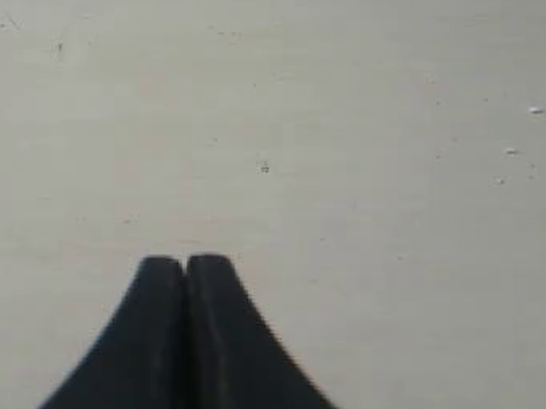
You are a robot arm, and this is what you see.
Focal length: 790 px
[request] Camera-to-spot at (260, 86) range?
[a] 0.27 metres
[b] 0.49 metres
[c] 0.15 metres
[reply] [b]
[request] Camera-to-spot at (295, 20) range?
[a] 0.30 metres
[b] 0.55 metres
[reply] [b]
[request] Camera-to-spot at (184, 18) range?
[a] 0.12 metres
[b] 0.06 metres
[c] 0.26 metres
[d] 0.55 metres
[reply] [d]
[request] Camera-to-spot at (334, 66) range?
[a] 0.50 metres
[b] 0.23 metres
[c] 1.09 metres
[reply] [a]
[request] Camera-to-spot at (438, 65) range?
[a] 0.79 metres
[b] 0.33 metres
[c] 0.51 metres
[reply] [c]
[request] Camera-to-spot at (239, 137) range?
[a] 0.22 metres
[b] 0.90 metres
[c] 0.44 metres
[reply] [c]
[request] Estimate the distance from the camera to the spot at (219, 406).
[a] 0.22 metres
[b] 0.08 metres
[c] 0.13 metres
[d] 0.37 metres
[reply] [b]
